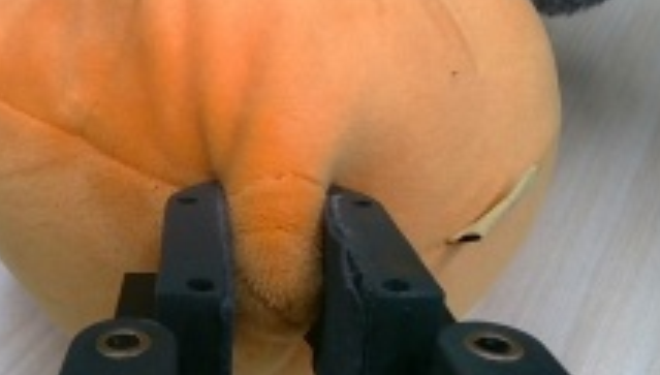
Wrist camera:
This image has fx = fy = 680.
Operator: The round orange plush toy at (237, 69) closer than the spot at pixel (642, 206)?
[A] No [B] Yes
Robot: [B] Yes
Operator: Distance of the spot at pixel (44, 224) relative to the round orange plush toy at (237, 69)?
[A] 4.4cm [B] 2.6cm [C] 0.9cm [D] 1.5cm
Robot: [A] 4.4cm
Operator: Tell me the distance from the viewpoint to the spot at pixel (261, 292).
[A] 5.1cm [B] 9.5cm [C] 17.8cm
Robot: [B] 9.5cm
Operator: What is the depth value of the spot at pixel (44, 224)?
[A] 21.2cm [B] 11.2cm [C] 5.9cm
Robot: [B] 11.2cm
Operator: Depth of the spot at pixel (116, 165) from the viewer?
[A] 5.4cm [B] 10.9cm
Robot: [B] 10.9cm
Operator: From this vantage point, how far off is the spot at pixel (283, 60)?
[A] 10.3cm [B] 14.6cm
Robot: [A] 10.3cm
